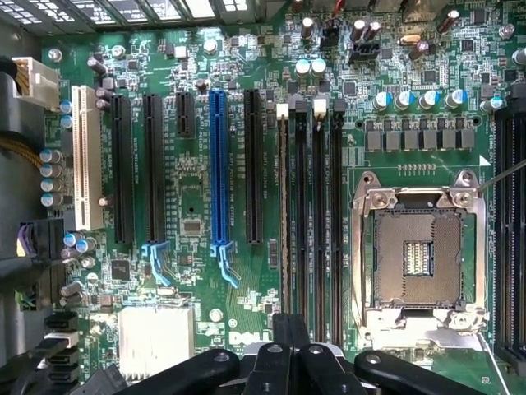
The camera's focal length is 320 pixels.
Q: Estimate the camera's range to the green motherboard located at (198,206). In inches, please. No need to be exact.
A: 8 inches
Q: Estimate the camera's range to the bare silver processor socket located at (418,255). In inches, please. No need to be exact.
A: 7 inches
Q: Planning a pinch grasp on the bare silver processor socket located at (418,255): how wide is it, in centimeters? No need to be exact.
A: 8 centimeters
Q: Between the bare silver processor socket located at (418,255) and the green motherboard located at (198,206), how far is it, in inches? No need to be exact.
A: 5 inches
